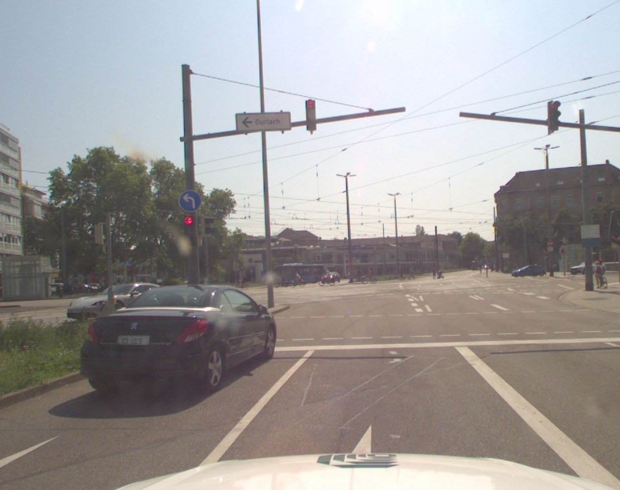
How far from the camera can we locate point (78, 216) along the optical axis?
66.6m

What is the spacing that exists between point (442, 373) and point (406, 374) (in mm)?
639

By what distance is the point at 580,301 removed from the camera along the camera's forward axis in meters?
20.6

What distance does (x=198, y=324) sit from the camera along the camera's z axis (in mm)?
6234

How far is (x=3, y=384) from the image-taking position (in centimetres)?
634

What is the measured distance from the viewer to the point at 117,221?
228 ft

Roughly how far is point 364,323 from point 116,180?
57.4 metres

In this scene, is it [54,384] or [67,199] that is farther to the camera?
[67,199]

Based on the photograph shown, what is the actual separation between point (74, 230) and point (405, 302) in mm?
54760

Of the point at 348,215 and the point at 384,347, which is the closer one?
the point at 384,347

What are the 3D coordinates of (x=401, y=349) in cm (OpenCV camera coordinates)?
(183, 204, 935)

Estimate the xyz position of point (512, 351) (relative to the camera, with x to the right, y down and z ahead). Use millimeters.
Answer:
(3820, 1971, 8708)

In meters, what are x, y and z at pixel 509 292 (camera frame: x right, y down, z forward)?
(12.19, 2.83, 28.41)

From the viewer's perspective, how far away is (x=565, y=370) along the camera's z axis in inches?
271

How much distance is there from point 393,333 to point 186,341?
6.81 metres

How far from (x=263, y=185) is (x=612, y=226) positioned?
46.8 ft

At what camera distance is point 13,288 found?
160ft

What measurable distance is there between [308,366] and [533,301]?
1760 centimetres

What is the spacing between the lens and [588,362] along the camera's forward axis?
741cm

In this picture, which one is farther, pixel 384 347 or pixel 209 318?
pixel 384 347

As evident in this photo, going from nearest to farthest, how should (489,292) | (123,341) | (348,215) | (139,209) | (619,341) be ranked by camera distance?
(123,341) → (619,341) → (489,292) → (348,215) → (139,209)

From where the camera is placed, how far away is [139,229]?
74.4m

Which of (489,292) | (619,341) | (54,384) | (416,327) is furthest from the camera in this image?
(489,292)
